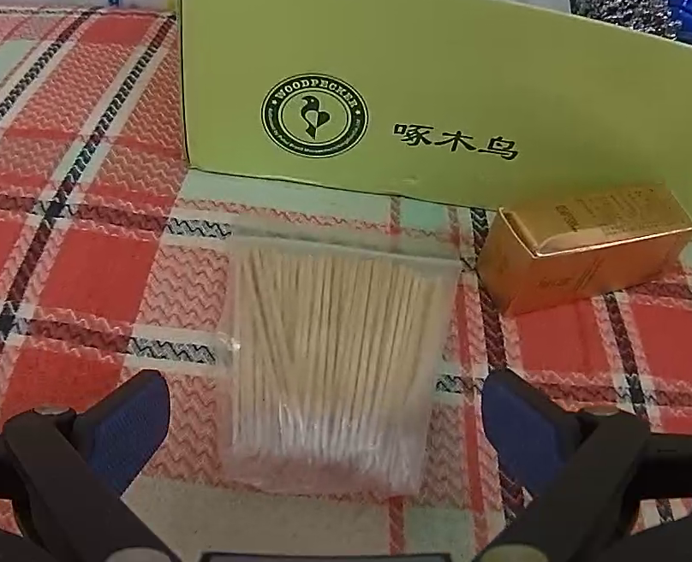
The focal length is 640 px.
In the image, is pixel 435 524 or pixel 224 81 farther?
pixel 224 81

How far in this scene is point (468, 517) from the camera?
16.0 centimetres

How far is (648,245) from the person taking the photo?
0.678 feet

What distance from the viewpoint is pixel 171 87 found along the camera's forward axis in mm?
263

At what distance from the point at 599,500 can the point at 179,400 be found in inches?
4.89

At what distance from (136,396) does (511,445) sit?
7.4 centimetres

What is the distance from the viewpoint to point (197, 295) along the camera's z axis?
0.195 m

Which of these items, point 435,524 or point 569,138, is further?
point 569,138

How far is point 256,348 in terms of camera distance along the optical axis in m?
0.184

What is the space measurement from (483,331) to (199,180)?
0.375 ft

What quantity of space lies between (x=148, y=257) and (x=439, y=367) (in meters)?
0.099

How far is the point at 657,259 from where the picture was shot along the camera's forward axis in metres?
0.217

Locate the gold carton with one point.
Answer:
(587,245)

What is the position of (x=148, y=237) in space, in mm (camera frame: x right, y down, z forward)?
(-66, -14, 206)

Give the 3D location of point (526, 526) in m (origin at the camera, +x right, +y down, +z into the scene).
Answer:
(0.021, 0.030, 0.070)

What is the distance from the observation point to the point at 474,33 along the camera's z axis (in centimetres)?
18.1

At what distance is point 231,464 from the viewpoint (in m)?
0.161

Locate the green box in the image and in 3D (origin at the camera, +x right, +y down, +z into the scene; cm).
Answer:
(505, 99), at (5.3, -5.9, 20.0)

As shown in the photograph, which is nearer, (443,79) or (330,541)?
(330,541)
